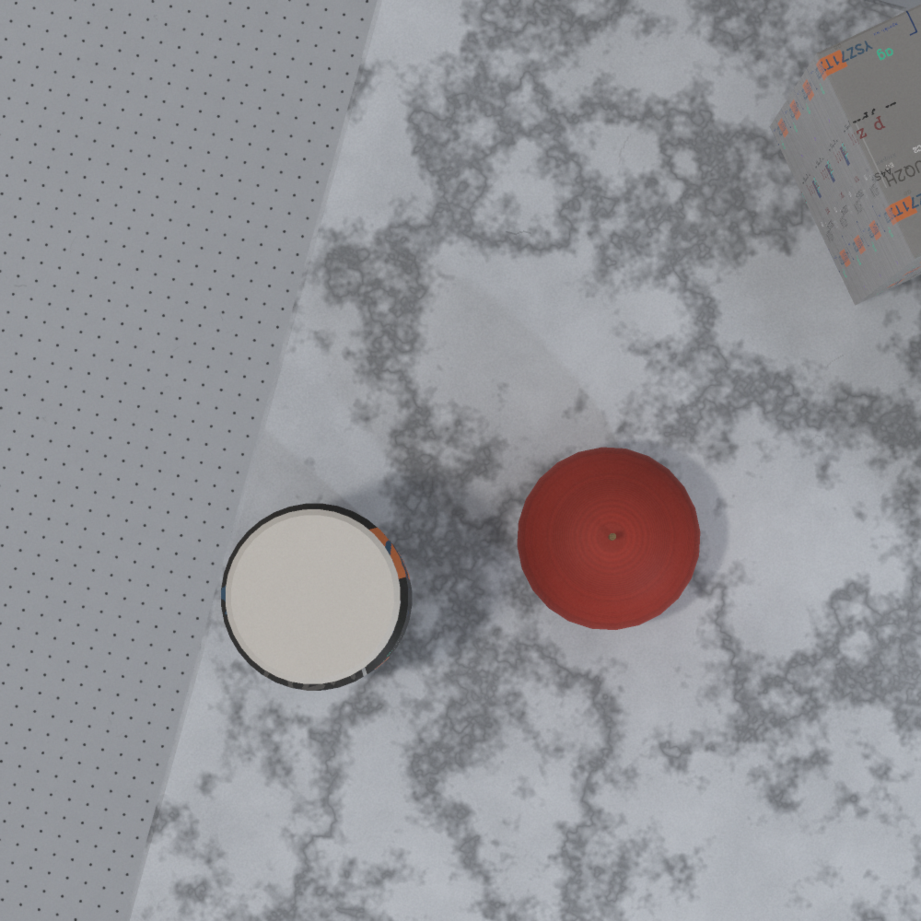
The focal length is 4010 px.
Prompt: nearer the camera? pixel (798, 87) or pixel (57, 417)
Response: pixel (798, 87)

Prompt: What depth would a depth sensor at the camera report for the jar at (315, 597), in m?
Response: about 1.36 metres

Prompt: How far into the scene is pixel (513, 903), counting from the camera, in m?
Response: about 1.50 metres

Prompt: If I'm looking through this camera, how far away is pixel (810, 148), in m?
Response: about 1.43 metres

